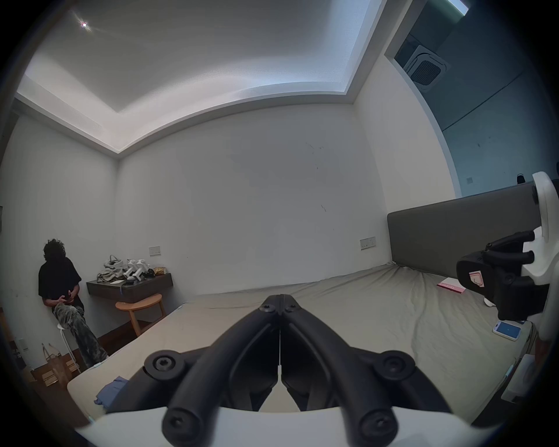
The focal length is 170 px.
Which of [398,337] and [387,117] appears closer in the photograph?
[398,337]

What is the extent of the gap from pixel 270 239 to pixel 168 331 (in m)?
1.086

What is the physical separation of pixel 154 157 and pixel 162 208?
705 mm

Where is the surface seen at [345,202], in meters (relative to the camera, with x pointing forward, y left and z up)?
(1.479, -0.621, 0.204)

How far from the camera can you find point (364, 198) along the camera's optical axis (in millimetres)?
1478

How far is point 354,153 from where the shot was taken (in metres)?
1.506

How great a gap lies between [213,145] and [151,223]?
1103 mm

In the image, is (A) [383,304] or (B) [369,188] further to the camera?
(B) [369,188]

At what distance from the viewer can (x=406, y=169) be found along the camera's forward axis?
107.3 centimetres

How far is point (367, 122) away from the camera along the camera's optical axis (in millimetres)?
1422

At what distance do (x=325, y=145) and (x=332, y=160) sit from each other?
18.4cm

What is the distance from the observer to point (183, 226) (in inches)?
58.25

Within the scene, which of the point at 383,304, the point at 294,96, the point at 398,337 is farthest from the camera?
the point at 294,96

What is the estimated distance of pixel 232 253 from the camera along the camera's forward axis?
1.462 meters

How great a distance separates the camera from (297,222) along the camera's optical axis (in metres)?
1.474

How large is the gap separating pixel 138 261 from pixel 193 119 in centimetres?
158.6

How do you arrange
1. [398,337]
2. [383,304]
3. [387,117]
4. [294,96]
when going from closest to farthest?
[398,337], [383,304], [387,117], [294,96]

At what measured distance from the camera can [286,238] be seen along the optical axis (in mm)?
1466

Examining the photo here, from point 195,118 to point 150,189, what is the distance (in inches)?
37.35

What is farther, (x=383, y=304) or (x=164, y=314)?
(x=164, y=314)

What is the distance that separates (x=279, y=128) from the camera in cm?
153.0

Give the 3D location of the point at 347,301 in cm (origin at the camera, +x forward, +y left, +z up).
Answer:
(91.2, -42.5, -48.6)

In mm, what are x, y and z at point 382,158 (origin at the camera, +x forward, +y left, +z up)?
(1365, -1025, 658)
